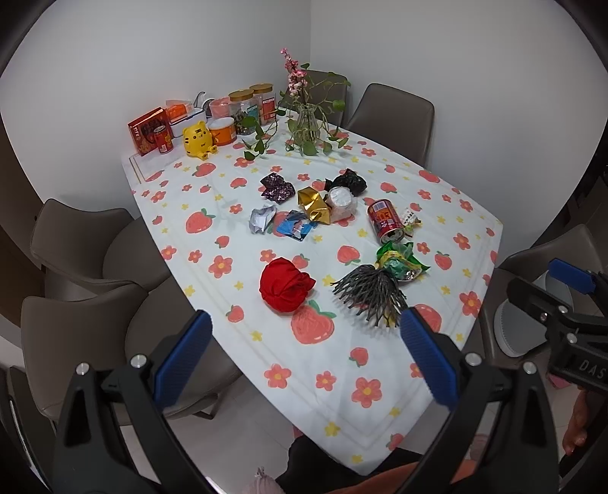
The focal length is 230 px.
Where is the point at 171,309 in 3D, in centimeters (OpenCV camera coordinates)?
(-47.7, 22.6, 71.4)

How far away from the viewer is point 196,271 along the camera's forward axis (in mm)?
471

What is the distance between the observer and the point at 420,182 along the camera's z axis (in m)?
0.659

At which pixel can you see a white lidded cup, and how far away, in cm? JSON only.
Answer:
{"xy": [341, 202], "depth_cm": 50.0}

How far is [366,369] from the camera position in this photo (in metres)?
0.355

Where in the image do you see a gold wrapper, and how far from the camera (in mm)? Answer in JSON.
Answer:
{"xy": [313, 203], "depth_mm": 541}

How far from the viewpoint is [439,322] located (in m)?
0.400

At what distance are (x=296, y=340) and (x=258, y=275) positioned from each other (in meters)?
0.155

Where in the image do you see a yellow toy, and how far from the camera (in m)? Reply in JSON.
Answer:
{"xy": [198, 140], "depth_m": 0.701}

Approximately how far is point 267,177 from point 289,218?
0.404ft

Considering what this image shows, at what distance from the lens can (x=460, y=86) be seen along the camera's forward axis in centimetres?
72.5

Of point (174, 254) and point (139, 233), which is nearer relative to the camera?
point (174, 254)

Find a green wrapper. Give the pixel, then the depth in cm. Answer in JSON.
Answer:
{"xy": [402, 262], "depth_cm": 41.8}

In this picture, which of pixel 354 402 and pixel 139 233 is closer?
pixel 354 402

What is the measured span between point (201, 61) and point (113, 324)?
1215 mm

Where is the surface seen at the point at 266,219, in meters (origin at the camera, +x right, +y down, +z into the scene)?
(-0.090, -0.063, 0.530)

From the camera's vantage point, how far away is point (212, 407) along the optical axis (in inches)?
36.36

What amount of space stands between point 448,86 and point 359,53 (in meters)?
0.543

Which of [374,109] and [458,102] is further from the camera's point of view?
[374,109]

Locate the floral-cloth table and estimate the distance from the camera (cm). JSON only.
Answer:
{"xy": [342, 380], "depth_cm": 34.6}

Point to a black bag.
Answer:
[348, 181]

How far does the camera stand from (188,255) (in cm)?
49.5

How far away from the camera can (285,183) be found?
59.3cm
